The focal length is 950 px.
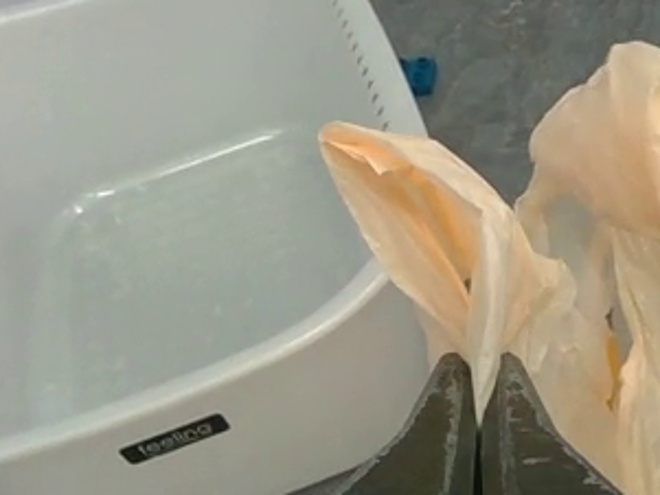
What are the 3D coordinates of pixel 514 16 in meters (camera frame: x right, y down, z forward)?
(0.144, -0.180, 0.727)

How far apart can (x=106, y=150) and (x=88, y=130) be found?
0.02 m

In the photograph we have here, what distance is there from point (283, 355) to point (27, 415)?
0.24 metres

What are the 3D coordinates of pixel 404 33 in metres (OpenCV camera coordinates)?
(0.061, -0.168, 0.750)

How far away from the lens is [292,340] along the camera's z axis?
379 mm

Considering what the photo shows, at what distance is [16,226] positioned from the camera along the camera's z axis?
2.153ft

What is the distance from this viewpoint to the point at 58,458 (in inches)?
16.08

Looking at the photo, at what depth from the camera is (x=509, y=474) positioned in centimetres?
9.4

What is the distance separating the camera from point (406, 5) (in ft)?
2.55

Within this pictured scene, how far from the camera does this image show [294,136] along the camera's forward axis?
0.68m

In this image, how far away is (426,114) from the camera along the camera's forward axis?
2.221 ft

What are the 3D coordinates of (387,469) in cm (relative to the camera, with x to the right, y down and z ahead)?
(0.6, 2.3, 9.8)

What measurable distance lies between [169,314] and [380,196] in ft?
1.61

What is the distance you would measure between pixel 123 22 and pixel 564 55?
30.3 cm

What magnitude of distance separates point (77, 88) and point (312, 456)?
1.042 ft

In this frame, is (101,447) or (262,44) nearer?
(101,447)

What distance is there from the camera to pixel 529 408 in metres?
0.12

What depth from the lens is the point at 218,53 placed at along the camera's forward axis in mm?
654

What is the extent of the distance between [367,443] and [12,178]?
0.32 metres
